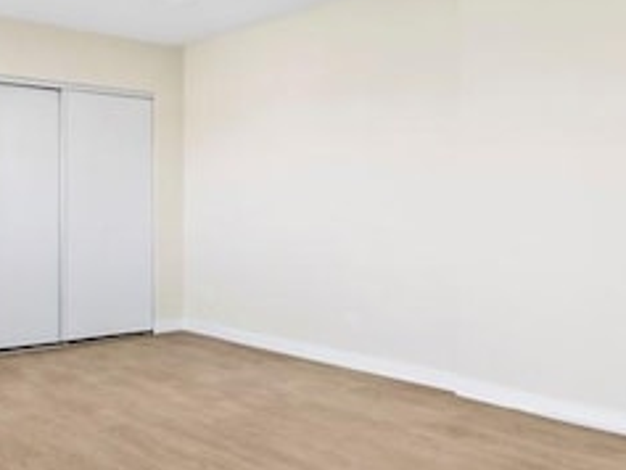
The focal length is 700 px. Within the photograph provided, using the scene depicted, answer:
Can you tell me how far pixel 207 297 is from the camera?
6.72 meters

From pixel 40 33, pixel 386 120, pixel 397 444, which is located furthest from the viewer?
pixel 40 33

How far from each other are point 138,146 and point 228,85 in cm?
107

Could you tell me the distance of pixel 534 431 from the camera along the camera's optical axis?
3538 mm

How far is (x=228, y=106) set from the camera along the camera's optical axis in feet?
20.9

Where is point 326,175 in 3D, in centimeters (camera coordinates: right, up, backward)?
(14, 46, -536)

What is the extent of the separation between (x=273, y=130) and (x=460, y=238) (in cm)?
222

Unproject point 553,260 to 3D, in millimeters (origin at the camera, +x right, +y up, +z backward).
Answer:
(1344, -136, -3716)

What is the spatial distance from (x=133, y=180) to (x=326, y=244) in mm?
2278

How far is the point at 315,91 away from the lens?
214 inches

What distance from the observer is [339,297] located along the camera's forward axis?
5.30m

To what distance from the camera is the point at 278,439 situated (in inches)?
143

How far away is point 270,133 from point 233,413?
8.48 ft

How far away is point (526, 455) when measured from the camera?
3205 mm

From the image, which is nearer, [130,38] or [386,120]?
[386,120]

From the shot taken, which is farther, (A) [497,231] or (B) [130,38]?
(B) [130,38]

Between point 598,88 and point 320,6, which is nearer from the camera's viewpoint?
point 598,88

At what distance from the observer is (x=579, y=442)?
3.35 m

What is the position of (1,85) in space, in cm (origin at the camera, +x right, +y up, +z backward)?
(-249, 123, -601)

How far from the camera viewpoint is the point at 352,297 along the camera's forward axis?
5179 millimetres

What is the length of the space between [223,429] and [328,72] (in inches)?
110

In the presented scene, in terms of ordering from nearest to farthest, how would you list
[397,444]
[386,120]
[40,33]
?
[397,444]
[386,120]
[40,33]

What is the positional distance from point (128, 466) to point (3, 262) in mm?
3309
